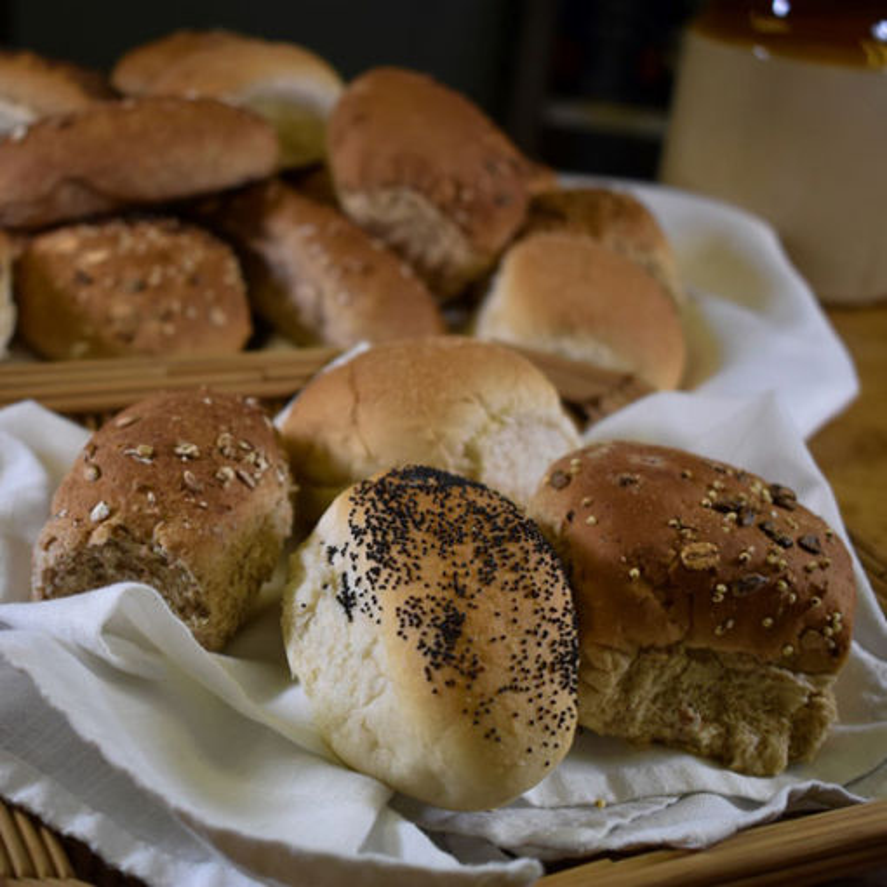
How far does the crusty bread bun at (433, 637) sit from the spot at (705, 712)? approximately 9.1 centimetres
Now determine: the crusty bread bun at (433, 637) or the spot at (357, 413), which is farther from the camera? the spot at (357, 413)
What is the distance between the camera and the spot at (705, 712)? approximately 43.0 centimetres
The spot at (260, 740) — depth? approximately 40.7 centimetres
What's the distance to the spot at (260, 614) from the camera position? approximately 45.5 centimetres
